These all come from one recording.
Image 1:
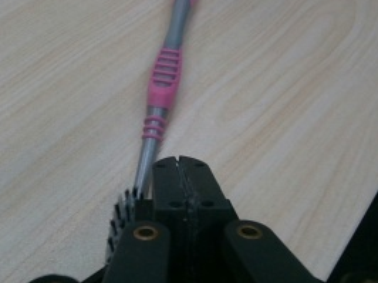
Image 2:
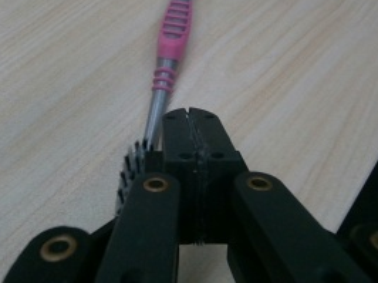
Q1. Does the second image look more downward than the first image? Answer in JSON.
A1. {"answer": "yes"}

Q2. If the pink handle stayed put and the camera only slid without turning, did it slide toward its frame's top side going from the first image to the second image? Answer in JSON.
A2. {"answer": "no"}

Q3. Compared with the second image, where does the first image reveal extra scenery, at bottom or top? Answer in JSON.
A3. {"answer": "top"}

